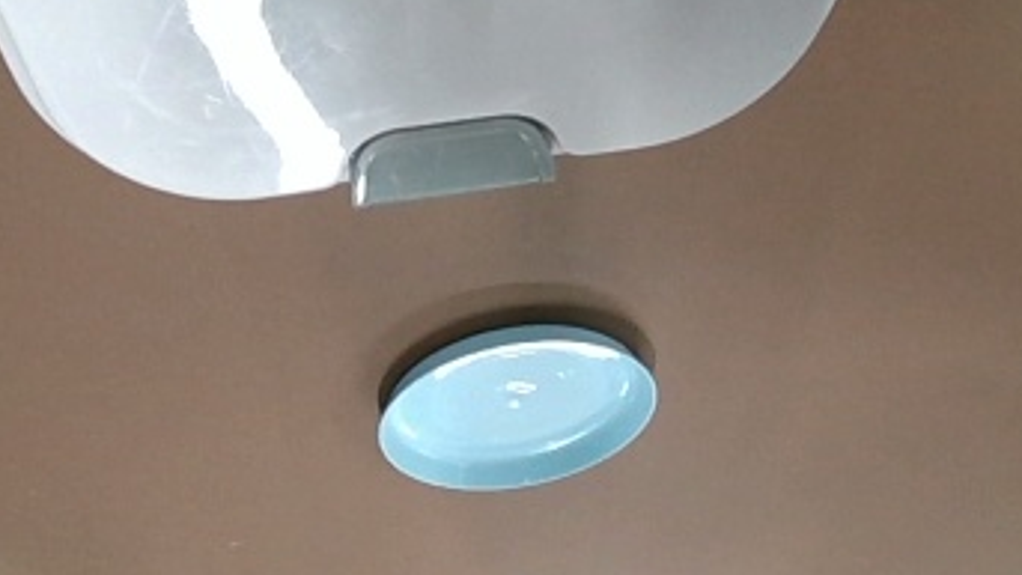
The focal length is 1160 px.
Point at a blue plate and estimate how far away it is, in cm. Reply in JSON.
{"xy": [513, 406], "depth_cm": 76.7}
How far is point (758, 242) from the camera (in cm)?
67.6
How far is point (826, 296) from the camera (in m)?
0.730
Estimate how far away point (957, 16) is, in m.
0.557
